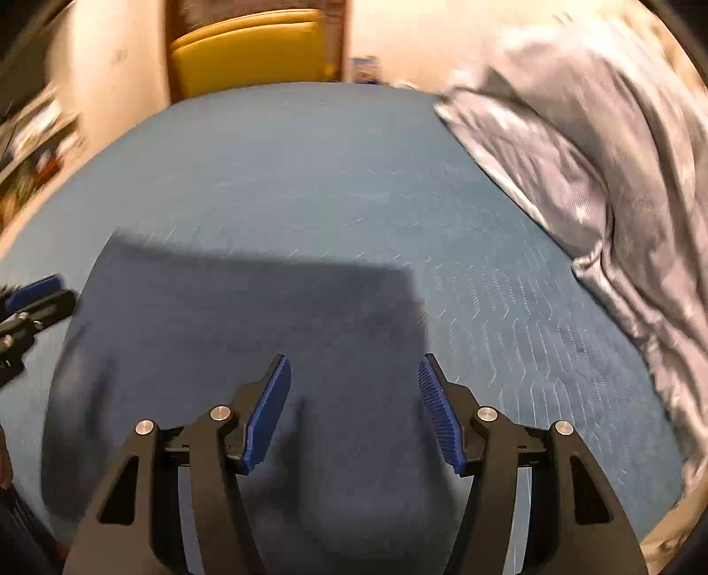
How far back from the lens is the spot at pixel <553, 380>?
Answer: 198 mm
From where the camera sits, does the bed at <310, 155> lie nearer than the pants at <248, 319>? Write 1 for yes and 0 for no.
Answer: 0
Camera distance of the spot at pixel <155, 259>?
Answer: 245 mm
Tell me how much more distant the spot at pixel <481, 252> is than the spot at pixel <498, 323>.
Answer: 63 mm
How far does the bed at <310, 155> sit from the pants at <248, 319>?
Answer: 354 mm
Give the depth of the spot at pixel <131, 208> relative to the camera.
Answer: 335 mm
